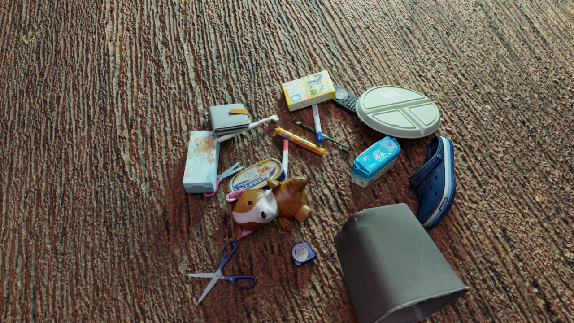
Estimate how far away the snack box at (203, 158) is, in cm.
108.2
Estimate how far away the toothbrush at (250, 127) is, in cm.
112.7
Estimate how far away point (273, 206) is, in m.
0.92
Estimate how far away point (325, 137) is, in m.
1.13
